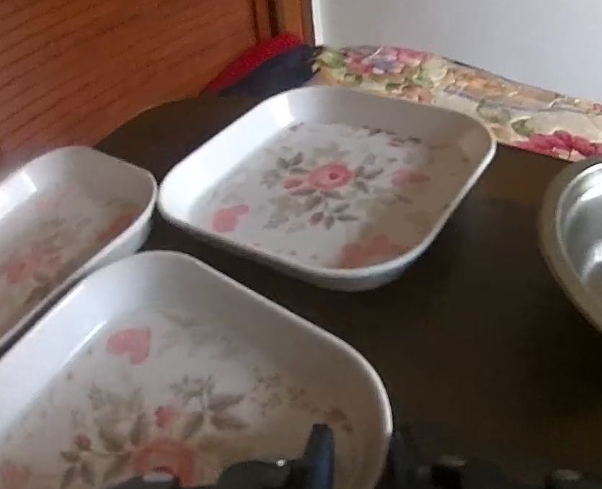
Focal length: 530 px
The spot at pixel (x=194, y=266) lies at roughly 18 centimetres from the camera.
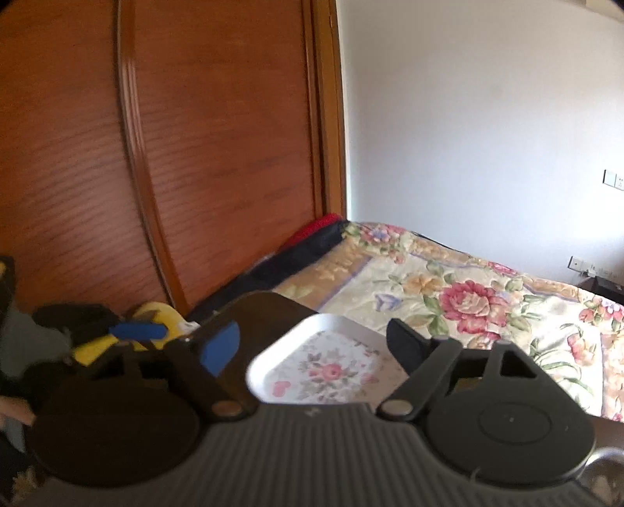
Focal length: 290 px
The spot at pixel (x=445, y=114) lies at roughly 144 centimetres from the camera.
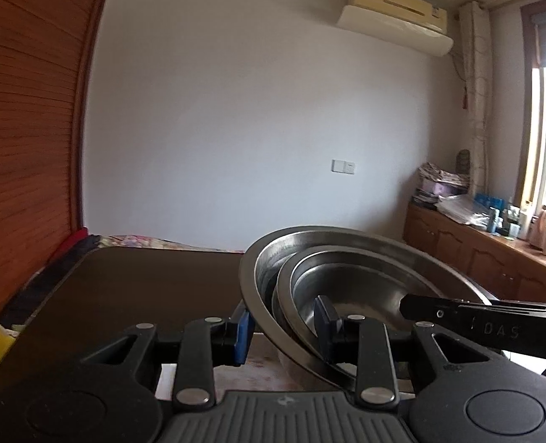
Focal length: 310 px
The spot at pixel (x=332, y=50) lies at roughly 180 centimetres from the camera.
